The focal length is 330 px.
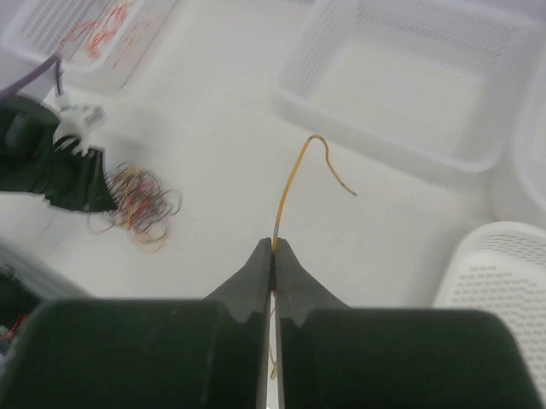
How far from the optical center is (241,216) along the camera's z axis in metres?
0.57

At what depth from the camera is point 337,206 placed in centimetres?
54.5

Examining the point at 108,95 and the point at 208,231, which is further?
the point at 108,95

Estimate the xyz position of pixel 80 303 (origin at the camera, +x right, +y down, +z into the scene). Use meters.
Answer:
(-0.020, 0.010, 0.034)

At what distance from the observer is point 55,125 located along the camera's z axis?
15.29 inches

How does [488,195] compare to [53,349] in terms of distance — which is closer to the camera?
[53,349]

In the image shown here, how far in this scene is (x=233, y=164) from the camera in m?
0.60

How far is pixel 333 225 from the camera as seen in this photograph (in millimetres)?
537

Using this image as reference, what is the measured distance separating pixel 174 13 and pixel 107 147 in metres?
0.35

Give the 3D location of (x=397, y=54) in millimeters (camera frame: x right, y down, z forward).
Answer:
(232, -281, 611)

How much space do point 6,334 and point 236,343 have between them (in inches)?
28.27

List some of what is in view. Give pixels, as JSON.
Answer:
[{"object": "single yellow strand", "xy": [294, 168]}]

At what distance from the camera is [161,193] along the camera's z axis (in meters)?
0.61

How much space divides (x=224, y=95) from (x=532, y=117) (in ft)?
1.64

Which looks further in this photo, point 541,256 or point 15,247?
point 15,247

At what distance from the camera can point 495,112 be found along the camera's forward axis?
0.51 m

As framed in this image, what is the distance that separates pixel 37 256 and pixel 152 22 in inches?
20.60

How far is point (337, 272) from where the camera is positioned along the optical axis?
1.687 ft
